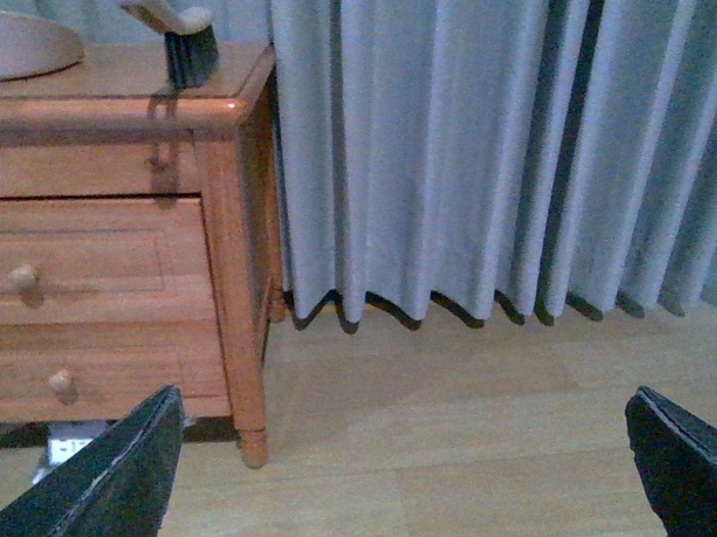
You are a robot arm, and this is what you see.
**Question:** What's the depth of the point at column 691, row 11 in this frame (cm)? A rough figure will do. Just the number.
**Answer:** 77

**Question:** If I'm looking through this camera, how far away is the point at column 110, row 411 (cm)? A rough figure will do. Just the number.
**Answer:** 66

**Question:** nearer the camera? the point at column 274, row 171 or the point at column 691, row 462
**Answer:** point at column 691, row 462

